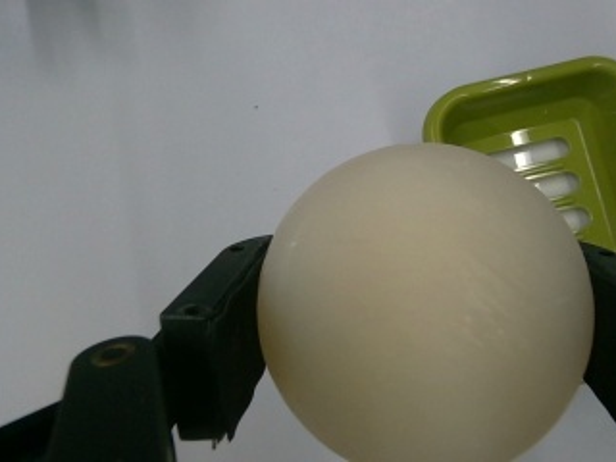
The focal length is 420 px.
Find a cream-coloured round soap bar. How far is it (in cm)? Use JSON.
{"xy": [426, 307], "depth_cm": 7.0}
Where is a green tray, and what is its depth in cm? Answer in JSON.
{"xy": [559, 118], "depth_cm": 19.6}
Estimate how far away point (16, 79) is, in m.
0.232
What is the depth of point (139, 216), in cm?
21.7
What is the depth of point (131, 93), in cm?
22.6
